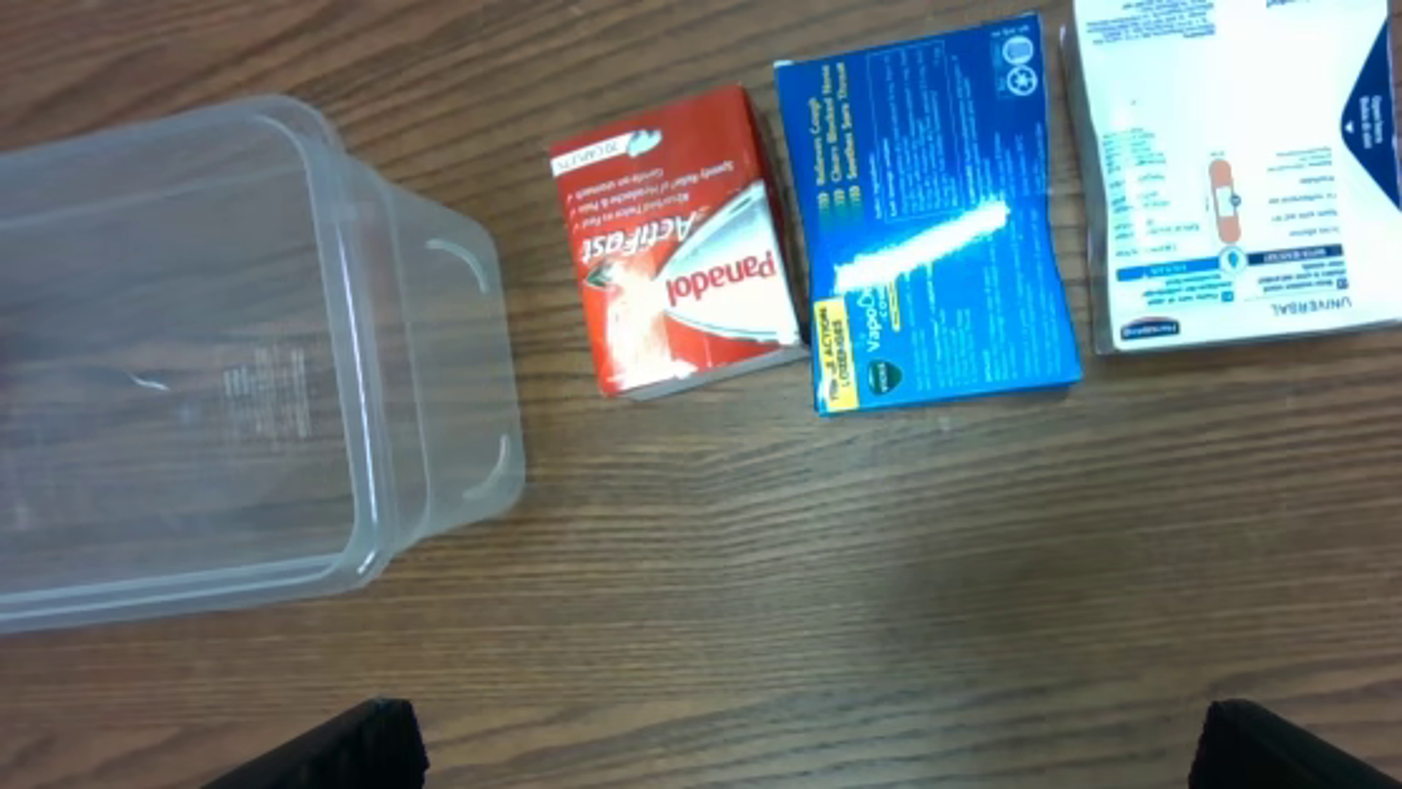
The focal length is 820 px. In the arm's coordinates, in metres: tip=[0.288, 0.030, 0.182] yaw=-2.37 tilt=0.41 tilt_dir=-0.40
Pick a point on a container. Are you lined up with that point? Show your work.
Container: pixel (260, 403)
Going straight down, the gripper lands at: (891, 518)
Error right in the picture ≈ -0.258 m
Error up in the picture ≈ 0.039 m
Picture right, in the arm's axes = (cos(yaw), sin(yaw)) = (cos(-2.37), sin(-2.37)) = (-0.717, -0.697)
Picture up, in the arm's axes = (-sin(yaw), cos(yaw)) = (0.697, -0.717)
Move = error right × picture right + error up × picture up = -0.258 × (-0.717, -0.697) + 0.039 × (0.697, -0.717) = (0.212, 0.152) m
Target = tip + move = (0.288, 0.030) + (0.212, 0.152) = (0.500, 0.182) m
Length of the move = √(0.212² + 0.152²) = 0.261 m
Lined up (within 0.02 m)? 0.261 ≥ 0.02, so no
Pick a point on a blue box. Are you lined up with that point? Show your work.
Blue box: pixel (913, 116)
Going straight down, the gripper lands at: (891, 518)
Error right in the picture ≈ 0.007 m
Error up in the picture ≈ 0.127 m
Picture right, in the arm's axes = (cos(yaw), sin(yaw)) = (cos(-2.37), sin(-2.37)) = (-0.717, -0.697)
Picture up, in the arm's axes = (-sin(yaw), cos(yaw)) = (0.697, -0.717)
Move = error right × picture right + error up × picture up = 0.007 × (-0.717, -0.697) + 0.127 × (0.697, -0.717) = (0.084, -0.096) m
Target = tip + move = (0.288, 0.030) + (0.084, -0.096) = (0.372, -0.066) m
Length of the move = √(0.084² + (-0.096)²) = 0.128 m
Lined up (within 0.02 m)? 0.128 ≥ 0.02, so no
